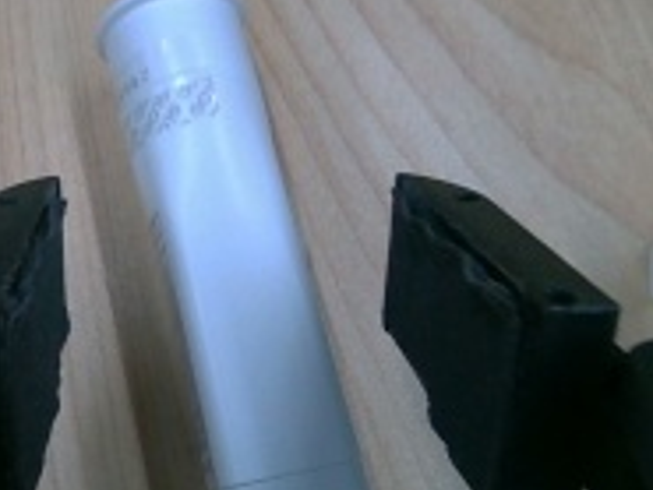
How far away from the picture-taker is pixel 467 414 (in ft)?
0.272

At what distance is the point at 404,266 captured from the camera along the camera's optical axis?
9.5cm

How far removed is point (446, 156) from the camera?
147mm

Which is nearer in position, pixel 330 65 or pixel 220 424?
pixel 220 424

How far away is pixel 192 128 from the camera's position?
113 mm

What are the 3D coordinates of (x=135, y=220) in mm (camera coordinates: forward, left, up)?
(131, 33, 4)

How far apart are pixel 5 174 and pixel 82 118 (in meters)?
0.018

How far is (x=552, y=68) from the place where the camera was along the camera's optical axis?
0.159 meters

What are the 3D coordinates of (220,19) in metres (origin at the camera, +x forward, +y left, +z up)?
(0.120, 0.017, 0.036)

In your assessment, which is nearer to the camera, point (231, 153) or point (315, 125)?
point (231, 153)

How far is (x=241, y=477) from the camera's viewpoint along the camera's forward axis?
0.331 ft

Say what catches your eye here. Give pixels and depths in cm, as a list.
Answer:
- white tube (234, 301): 10.8 cm

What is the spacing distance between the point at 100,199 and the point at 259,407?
0.164 ft

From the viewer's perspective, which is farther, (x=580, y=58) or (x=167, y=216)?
(x=580, y=58)

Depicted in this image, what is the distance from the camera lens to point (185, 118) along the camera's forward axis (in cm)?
11.3

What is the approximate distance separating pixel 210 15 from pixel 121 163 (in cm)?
3.2

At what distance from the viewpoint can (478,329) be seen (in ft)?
0.262

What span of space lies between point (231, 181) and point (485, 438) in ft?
0.169
